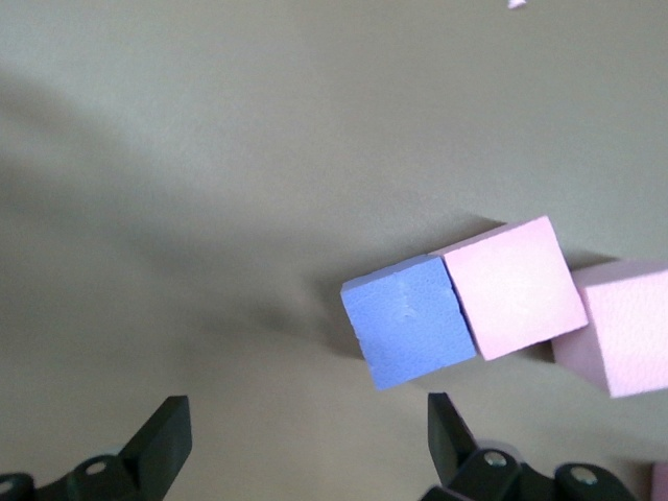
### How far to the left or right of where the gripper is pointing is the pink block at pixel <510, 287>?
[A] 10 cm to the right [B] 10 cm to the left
A

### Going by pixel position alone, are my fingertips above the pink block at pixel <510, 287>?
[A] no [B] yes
A

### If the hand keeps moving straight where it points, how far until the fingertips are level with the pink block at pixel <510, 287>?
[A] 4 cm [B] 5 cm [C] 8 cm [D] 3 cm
B

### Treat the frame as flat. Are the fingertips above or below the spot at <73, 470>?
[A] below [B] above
B

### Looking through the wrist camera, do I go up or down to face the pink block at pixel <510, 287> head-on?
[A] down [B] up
B

